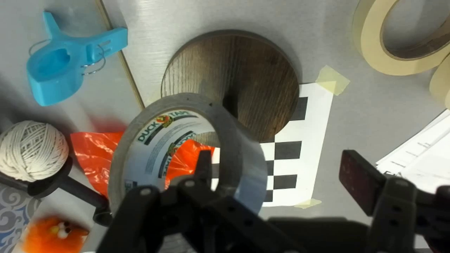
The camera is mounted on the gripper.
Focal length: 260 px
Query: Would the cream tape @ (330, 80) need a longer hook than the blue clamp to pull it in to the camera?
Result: Yes
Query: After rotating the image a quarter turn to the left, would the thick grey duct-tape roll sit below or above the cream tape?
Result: Below
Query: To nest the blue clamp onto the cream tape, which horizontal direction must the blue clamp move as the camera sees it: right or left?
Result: Right
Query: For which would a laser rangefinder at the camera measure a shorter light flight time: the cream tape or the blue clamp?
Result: The blue clamp
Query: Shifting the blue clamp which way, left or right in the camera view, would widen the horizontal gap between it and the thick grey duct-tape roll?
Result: Left
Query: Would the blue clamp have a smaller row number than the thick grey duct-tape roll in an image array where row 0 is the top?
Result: Yes
